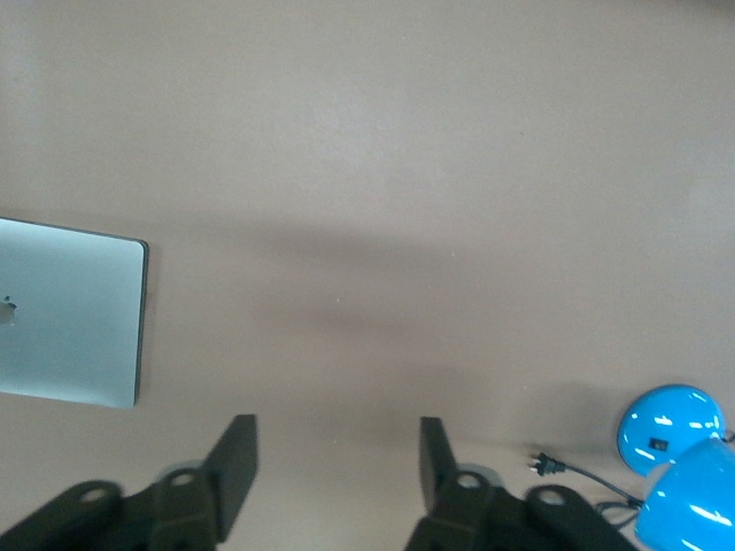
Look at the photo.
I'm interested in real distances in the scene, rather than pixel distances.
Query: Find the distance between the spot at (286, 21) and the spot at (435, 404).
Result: They're about 0.48 meters apart.
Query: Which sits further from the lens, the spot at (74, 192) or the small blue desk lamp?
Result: Looks like the spot at (74, 192).
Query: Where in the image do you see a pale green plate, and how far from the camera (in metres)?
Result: The camera can't see the pale green plate from here.
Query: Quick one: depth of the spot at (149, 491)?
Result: Around 0.11 meters.
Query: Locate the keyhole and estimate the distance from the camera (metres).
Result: I can't see the keyhole here.
